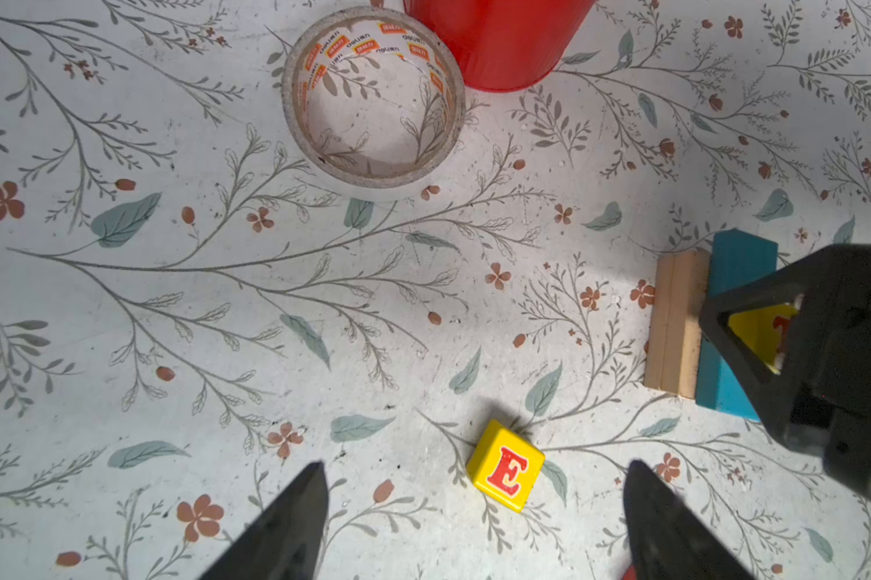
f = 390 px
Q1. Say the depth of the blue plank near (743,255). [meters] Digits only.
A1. 0.208

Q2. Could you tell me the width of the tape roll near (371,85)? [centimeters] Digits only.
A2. 8.9

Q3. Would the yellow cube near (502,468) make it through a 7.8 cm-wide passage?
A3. yes

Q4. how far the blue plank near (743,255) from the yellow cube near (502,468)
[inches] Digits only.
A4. 6.4

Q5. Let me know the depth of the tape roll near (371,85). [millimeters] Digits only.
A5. 223

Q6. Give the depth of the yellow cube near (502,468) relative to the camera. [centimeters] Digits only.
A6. 19.4

